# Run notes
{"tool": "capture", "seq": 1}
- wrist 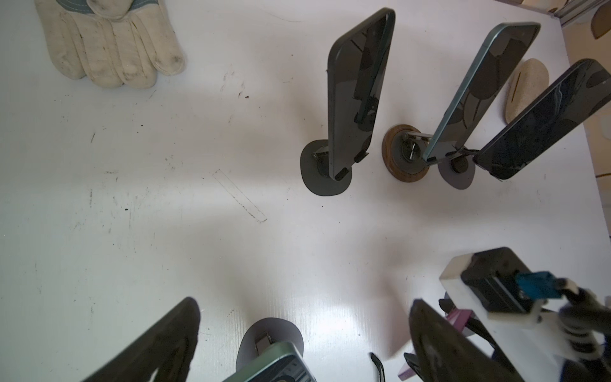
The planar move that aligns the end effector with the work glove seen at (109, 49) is 0.234 m to the left and 0.114 m up.
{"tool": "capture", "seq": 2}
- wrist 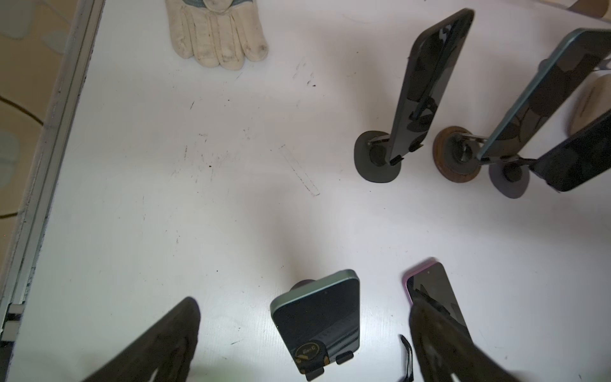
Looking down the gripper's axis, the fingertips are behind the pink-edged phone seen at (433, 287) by 0.162 m.
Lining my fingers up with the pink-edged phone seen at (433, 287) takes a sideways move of 0.195 m to the right.
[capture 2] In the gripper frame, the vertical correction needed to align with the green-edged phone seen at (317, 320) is 0.078 m down.
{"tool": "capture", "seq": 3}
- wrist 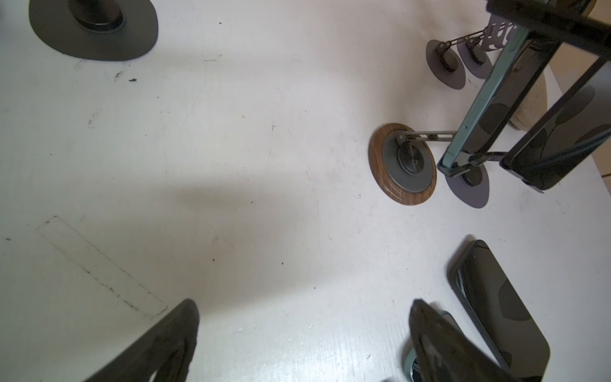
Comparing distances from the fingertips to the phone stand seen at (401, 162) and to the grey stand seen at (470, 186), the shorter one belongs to the phone stand.
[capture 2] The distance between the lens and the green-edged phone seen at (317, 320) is 0.172 m.
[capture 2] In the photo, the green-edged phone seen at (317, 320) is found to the right of the gripper.
